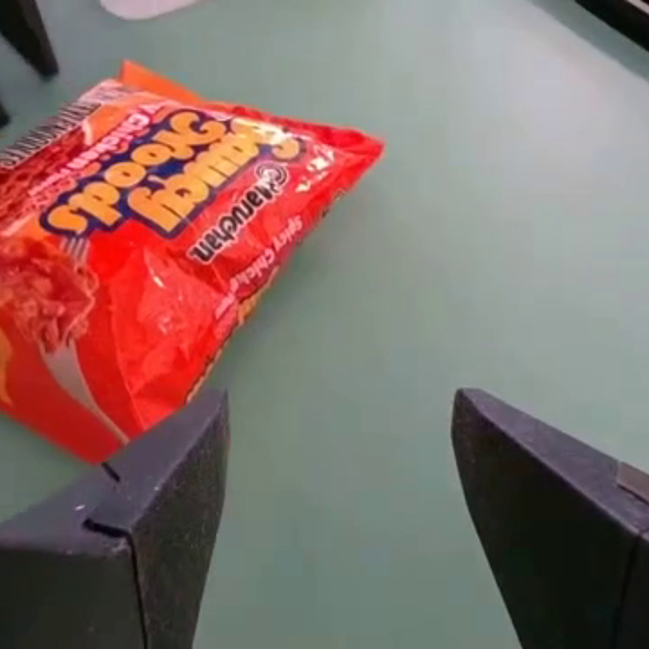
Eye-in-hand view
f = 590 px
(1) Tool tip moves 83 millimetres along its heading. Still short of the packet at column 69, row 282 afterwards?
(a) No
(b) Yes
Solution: (a)
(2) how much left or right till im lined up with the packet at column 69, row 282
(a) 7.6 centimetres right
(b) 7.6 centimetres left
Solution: (b)
